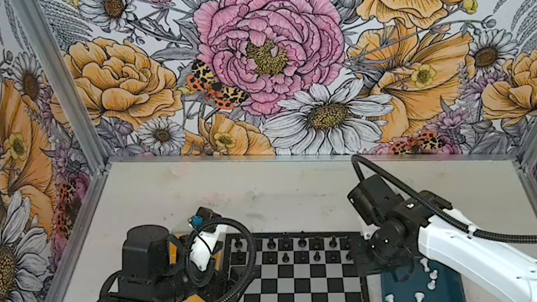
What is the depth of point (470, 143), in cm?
125.6
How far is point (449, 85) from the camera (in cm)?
110.3
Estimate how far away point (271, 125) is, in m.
1.192
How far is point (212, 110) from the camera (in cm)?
115.8
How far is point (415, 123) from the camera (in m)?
1.193
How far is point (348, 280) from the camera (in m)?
0.976
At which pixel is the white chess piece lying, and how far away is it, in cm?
(389, 296), 95.3 cm
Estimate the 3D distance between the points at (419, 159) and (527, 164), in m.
0.300
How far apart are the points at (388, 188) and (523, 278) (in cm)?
25.1
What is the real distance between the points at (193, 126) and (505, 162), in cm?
86.7
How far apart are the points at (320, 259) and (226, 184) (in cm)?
36.6
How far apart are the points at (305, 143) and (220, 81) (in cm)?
29.0
